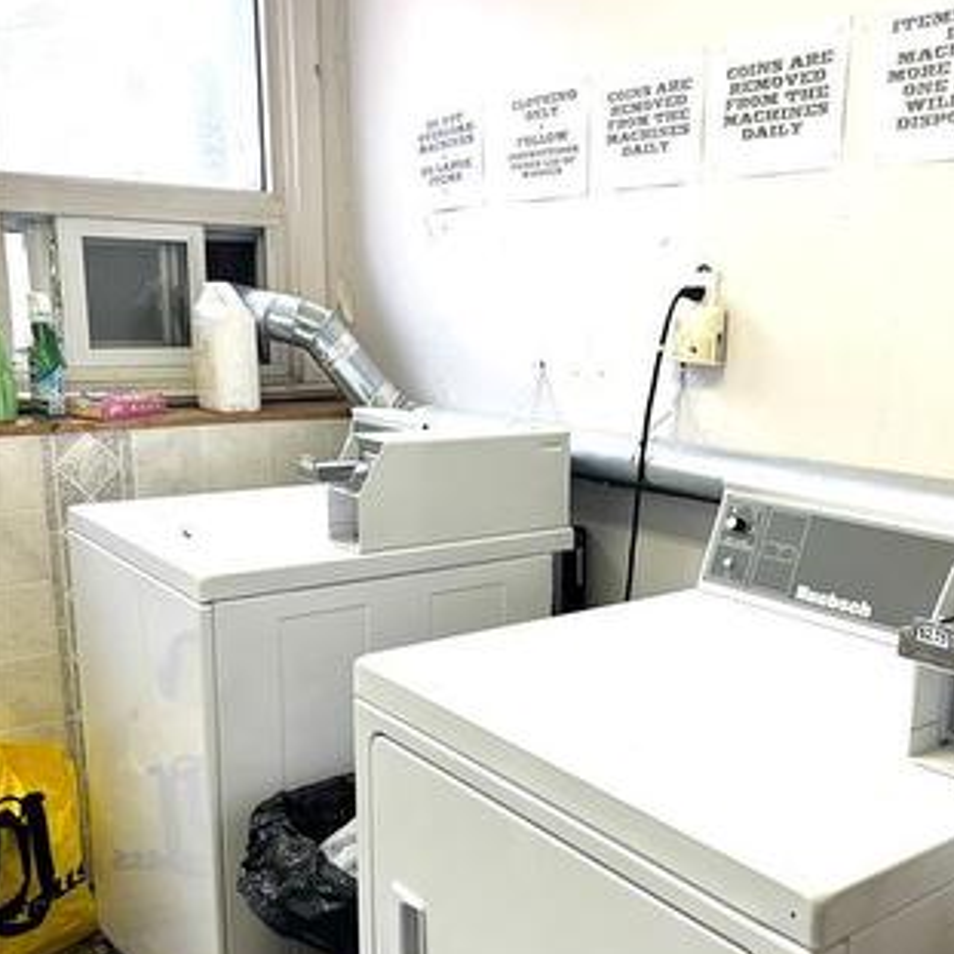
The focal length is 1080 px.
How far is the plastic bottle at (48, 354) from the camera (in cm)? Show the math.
Opposite edges: (47, 299), (47, 412)
Real size ≈ 24.5 cm
Size in pixels = 412 - 299 = 113 px
Depth = focal length * real size / size in pixels = 1080 * 24.5 / 113 = 234.2 cm
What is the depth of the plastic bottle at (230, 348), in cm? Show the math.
Opposite edges: (221, 281), (229, 415)
Real size ≈ 31.5 cm
Size in pixels = sqrt((229 - 221)^2 + (415 - 281)^2) = 134 px
Depth = focal length * real size / size in pixels = 1080 * 31.5 / 134 = 253.9 cm
